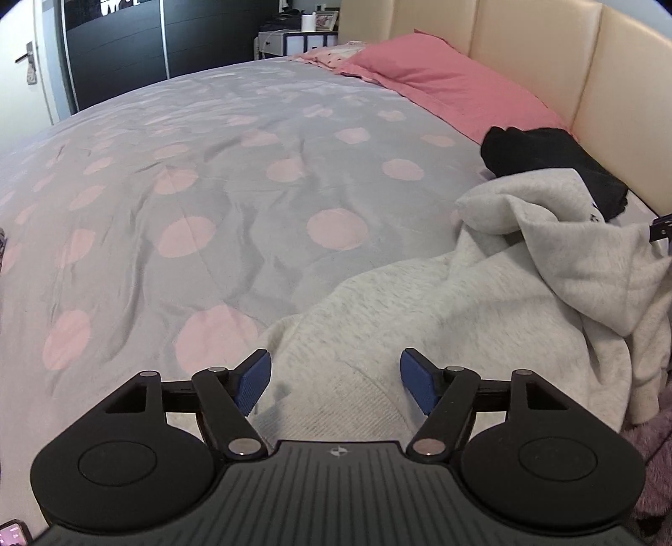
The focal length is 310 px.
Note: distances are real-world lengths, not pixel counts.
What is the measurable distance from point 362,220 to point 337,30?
5.738 ft

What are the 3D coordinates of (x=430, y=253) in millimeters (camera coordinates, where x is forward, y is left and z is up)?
(332, -100, 29)

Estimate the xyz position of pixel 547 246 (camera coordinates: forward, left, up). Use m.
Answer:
(0.213, -0.169, 0.028)

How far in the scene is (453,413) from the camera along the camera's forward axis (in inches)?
2.94

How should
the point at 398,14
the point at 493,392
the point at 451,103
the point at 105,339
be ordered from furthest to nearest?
the point at 398,14, the point at 451,103, the point at 105,339, the point at 493,392

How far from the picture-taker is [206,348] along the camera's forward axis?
9.30 inches

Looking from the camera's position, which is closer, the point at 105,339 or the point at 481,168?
the point at 105,339

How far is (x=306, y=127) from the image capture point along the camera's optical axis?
0.570 meters

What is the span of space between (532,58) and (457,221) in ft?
2.832

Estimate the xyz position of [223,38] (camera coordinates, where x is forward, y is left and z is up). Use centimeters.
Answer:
(164.7, 83.1, 174.7)

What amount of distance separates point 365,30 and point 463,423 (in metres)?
1.757

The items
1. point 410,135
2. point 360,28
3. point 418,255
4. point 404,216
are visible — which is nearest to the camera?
point 418,255

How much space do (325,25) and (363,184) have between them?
1.701m

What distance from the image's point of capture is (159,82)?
1.014 m

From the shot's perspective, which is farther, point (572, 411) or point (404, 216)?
point (404, 216)

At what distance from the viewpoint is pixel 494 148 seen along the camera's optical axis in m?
0.431

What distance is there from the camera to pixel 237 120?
0.599 m

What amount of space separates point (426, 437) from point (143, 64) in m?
2.504

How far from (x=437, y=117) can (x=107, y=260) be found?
759 millimetres

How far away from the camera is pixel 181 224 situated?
0.342 m

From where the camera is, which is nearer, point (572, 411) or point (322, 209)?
point (572, 411)

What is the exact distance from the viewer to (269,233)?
1.111 ft

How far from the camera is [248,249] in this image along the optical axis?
0.319 metres
